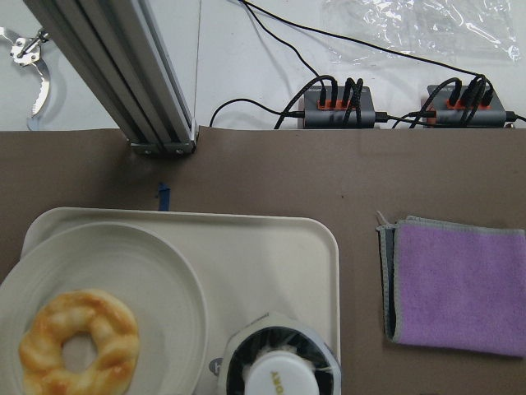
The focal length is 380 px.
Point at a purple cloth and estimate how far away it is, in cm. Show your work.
Position in the image: (459, 284)
Edge pixels: (454, 347), (467, 226)
Size in the image = √((467 − 454)² + (347 − 226)²) = 122 px
Actual size ≈ 11.4 cm
Distance = focal length × actual size ÷ size in the image = 380 × 11.4 ÷ 122 = 35.5 cm
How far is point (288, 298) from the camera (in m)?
0.363
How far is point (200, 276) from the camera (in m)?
0.369
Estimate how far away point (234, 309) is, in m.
0.359
